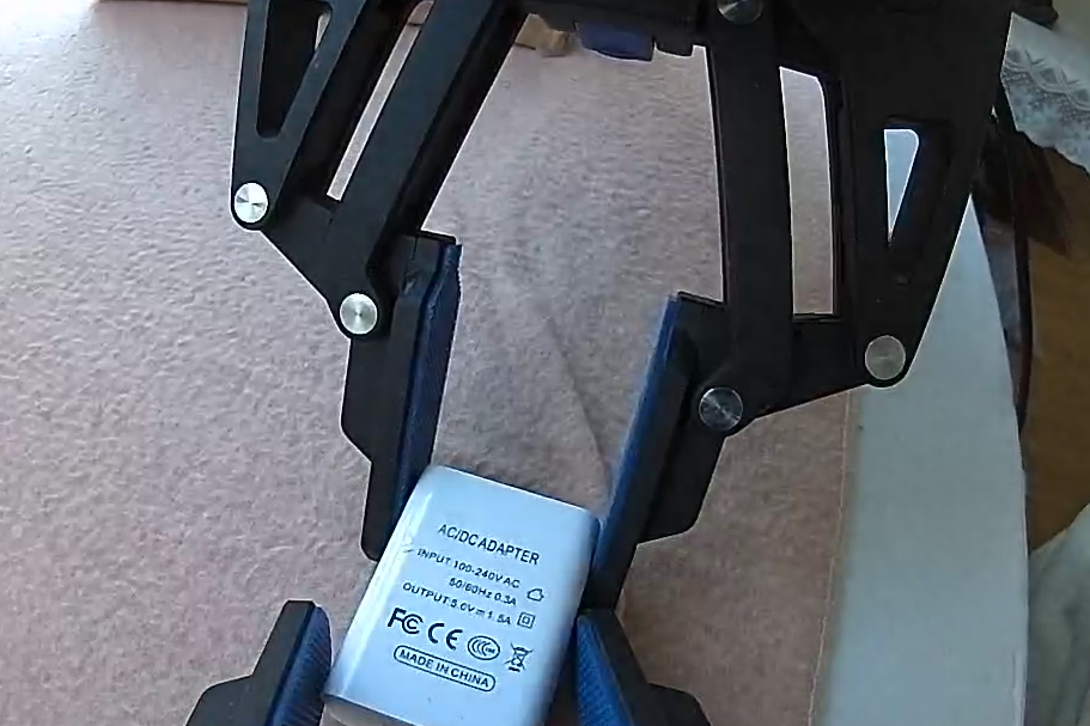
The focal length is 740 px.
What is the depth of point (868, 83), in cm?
9.0
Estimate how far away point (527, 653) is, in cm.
11.3
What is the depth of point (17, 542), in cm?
14.1
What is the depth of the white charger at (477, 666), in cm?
11.8
